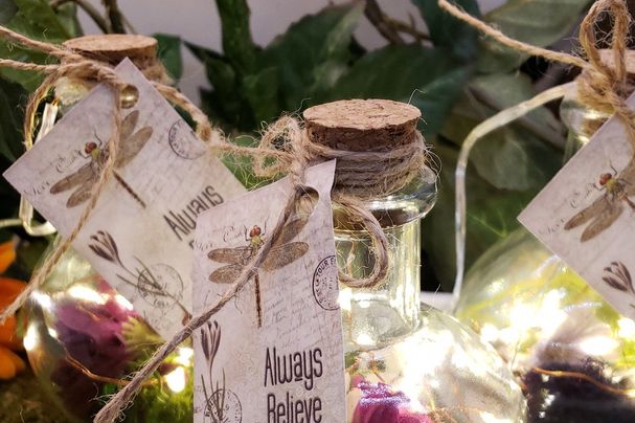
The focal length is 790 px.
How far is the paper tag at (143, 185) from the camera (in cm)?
24.3
